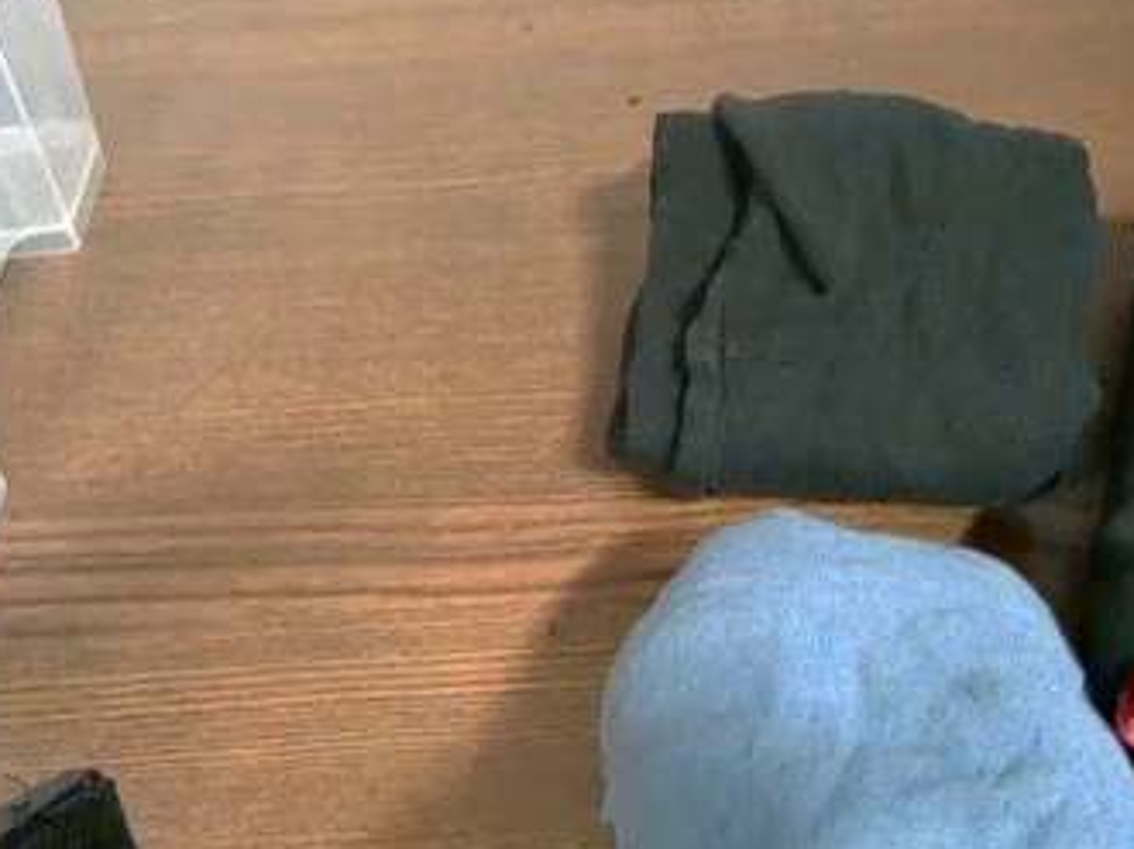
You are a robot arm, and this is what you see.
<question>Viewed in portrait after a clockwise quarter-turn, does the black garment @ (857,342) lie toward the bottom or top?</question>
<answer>bottom</answer>
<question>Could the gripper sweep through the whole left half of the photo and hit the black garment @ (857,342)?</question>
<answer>no</answer>
